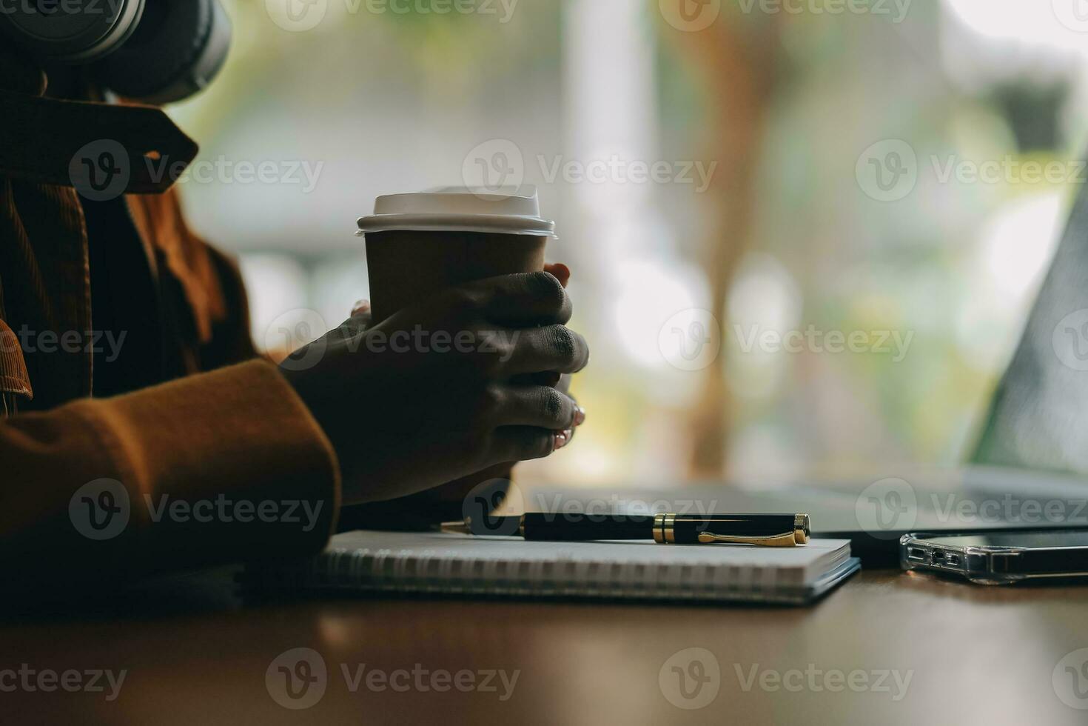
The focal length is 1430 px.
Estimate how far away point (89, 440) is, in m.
0.519
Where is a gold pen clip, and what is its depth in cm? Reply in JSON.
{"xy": [751, 540], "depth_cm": 57.3}
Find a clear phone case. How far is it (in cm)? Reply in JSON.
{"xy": [964, 559], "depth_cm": 54.9}
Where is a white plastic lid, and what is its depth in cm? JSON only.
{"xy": [460, 211], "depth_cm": 59.5}
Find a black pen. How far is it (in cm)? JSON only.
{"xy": [647, 527], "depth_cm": 58.8}
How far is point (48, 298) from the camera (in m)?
0.694
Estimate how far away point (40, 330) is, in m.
0.693
